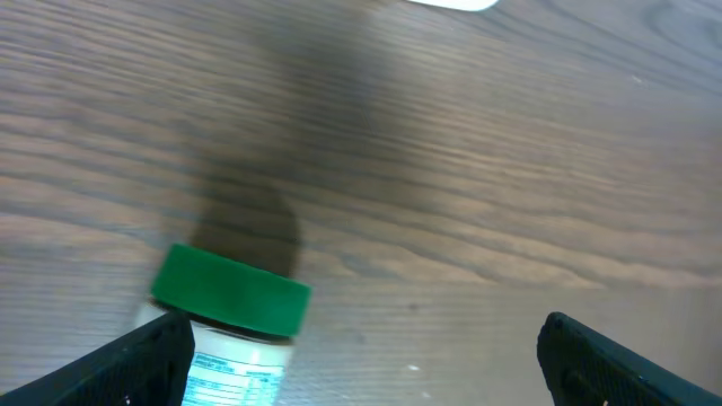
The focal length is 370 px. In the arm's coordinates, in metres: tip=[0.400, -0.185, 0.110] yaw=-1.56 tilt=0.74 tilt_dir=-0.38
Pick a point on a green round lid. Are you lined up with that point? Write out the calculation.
Green round lid: at (209, 285)
Going straight down, the gripper lands at: (310, 314)
Gap right in the image ≈ -0.040 m
Gap up in the image ≈ 0.011 m
Image right, in the arm's axes = (cos(yaw), sin(yaw)) = (cos(-1.56), sin(-1.56)) = (0.011, -1.000)
Image up, in the arm's axes = (-sin(yaw), cos(yaw)) = (1.000, 0.011)
Move = gap right × image right + gap up × image up = -0.040 × (0.011, -1.000) + 0.011 × (1.000, 0.011) = (0.011, 0.040) m
Goal = tip + move = (0.400, -0.185) + (0.011, 0.040) = (0.411, -0.145) m
Length of the move = √(0.011² + 0.040²) = 0.041 m
Lined up (within 0.02 m)? 0.041 ≥ 0.02, so no
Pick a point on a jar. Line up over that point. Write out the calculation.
Jar: at (244, 303)
Going straight down, the gripper lands at: (310, 314)
Gap right in the image ≈ -0.027 m
Gap up in the image ≈ 0.004 m
Image right, in the arm's axes = (cos(yaw), sin(yaw)) = (cos(-1.56), sin(-1.56)) = (0.011, -1.000)
Image up, in the arm's axes = (-sin(yaw), cos(yaw)) = (1.000, 0.011)
Move = gap right × image right + gap up × image up = -0.027 × (0.011, -1.000) + 0.004 × (1.000, 0.011) = (0.004, 0.027) m
Goal = tip + move = (0.400, -0.185) + (0.004, 0.027) = (0.404, -0.158) m
Length of the move = √(0.004² + 0.027²) = 0.027 m
Lined up already (within 0.02 m)? 0.027 ≥ 0.02, so no
